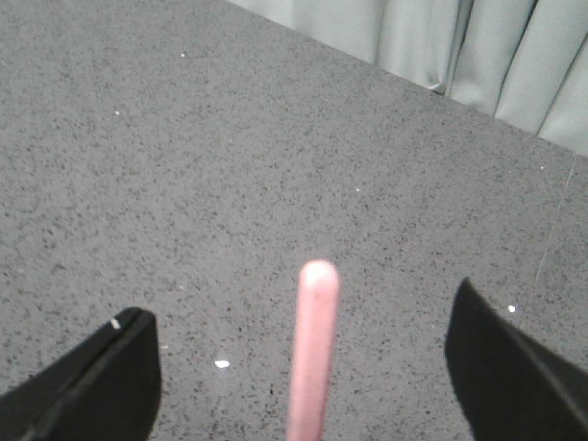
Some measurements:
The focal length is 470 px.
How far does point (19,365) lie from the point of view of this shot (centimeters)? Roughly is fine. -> ~27 centimeters
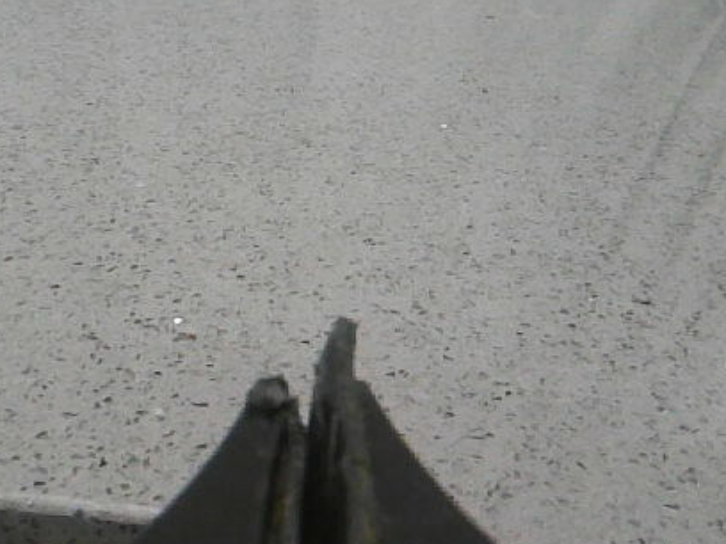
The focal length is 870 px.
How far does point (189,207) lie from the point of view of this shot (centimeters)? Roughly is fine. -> ~30 centimeters
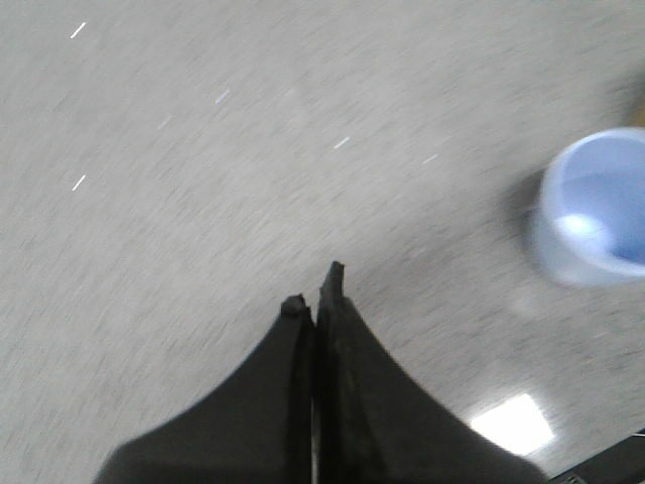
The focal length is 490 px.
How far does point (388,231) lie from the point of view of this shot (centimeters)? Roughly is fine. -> ~37 centimeters
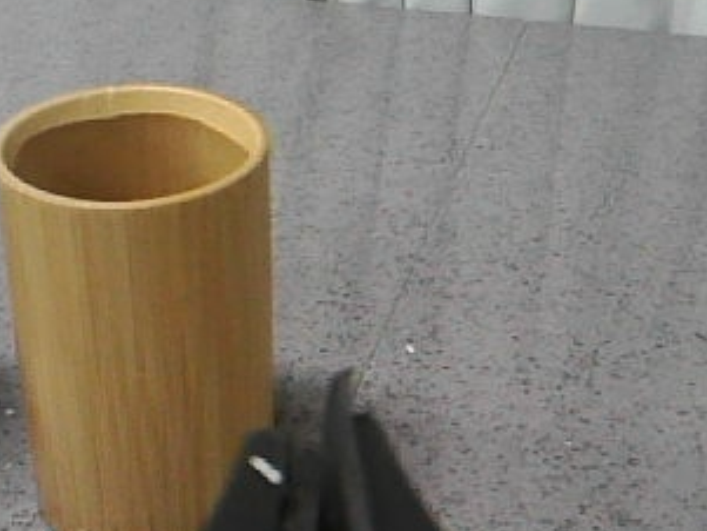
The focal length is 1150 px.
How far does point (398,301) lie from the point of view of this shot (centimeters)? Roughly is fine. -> ~50 centimeters
